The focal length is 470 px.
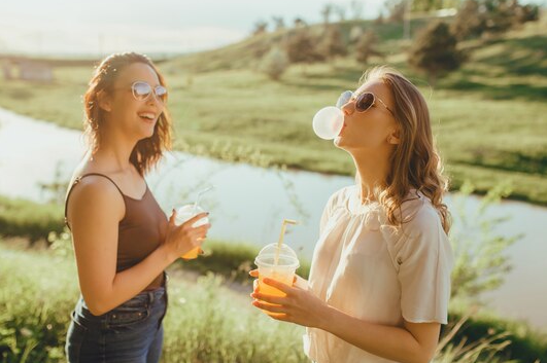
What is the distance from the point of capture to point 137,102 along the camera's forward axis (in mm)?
2047

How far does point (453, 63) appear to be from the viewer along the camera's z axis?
28.9 meters

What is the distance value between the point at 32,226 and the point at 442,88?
103 ft

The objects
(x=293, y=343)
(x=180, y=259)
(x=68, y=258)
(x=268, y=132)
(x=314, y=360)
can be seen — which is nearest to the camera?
(x=314, y=360)

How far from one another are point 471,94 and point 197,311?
33901mm

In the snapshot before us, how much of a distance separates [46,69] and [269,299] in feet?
176

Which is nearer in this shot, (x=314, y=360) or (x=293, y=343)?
(x=314, y=360)

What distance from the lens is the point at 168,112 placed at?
2.50 m

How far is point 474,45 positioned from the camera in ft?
131

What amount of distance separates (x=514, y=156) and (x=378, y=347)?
23.7 meters

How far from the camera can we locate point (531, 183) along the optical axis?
18.6 m

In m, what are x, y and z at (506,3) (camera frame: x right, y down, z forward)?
(20.48, -15.67, 41.64)

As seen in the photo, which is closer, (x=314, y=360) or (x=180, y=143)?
(x=314, y=360)

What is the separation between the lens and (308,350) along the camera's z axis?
6.08 ft

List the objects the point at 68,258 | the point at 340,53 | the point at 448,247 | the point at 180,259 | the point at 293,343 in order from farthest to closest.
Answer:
the point at 340,53
the point at 180,259
the point at 68,258
the point at 293,343
the point at 448,247

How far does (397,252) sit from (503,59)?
135 ft

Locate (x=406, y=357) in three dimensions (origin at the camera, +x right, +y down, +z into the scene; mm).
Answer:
(433, 575, 1536)

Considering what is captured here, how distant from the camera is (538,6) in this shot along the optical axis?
41.5m

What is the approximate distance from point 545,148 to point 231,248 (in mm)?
19772

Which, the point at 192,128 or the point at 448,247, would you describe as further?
the point at 192,128

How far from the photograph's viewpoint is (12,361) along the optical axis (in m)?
3.40

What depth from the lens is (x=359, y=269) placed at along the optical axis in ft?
5.25

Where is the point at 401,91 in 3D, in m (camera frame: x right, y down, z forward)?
(0.45, -0.32, 1.68)
